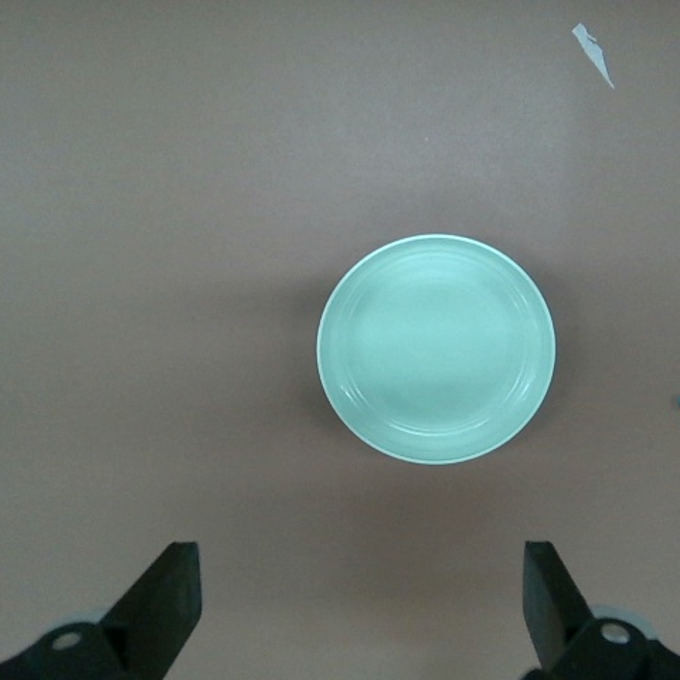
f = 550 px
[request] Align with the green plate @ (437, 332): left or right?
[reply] Right
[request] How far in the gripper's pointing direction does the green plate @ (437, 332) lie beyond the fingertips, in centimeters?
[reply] About 31.6 cm
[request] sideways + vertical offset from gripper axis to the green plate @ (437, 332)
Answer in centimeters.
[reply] 4.3 cm right / 4.7 cm up
